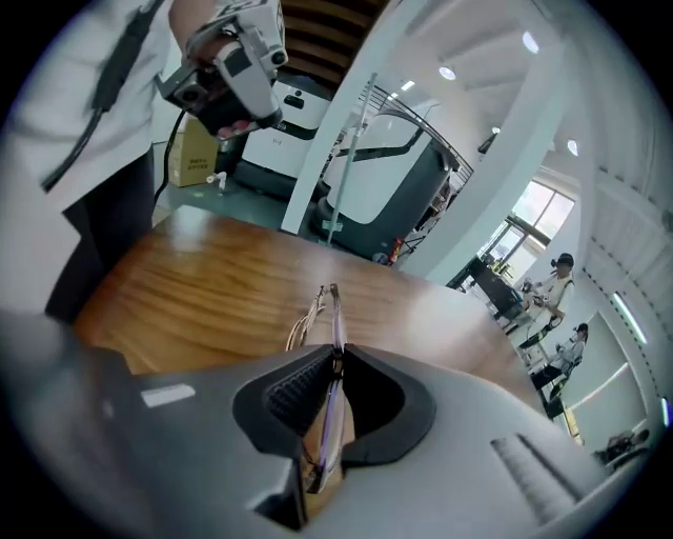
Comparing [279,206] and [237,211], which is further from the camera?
[279,206]

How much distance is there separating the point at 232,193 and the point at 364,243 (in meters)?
1.173

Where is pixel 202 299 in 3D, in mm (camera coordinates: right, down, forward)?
(-121, 30, 114)

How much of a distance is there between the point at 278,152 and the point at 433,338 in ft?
5.068

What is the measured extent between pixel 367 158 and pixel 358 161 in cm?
6.5

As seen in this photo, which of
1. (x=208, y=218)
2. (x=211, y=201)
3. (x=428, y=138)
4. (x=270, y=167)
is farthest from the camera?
(x=270, y=167)

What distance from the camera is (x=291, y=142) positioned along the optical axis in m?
1.077

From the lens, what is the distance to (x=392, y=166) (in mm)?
898

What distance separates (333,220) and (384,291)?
70.6cm

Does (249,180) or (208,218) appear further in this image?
(249,180)

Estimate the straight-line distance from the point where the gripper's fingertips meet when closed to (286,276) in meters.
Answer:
0.099

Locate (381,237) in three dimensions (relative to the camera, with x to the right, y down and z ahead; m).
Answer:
(0.320, -0.212, 1.163)

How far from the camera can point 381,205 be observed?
40.92 inches

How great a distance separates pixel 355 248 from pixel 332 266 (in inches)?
39.92

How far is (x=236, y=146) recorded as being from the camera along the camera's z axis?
1089 mm

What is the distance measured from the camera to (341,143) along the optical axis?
4.957 ft

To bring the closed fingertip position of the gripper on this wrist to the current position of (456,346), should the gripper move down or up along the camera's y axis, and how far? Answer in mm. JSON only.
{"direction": "down", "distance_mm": 94}

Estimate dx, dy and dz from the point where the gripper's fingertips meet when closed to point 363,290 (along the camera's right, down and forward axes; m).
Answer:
(0.043, -0.017, 0.119)

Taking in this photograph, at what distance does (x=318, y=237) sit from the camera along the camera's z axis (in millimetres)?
1254

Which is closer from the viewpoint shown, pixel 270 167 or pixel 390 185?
pixel 390 185

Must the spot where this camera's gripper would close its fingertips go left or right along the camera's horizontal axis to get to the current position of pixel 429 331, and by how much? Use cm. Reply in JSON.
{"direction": "right", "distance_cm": 15.4}

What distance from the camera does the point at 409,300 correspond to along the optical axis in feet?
0.870

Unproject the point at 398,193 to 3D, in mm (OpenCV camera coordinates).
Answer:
(402, -491, 985)

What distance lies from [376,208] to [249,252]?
1027mm

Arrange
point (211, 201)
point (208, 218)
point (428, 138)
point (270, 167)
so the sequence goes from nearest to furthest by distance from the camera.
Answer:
point (208, 218) < point (428, 138) < point (211, 201) < point (270, 167)

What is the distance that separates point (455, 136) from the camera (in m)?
4.118

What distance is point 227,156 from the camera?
1115mm
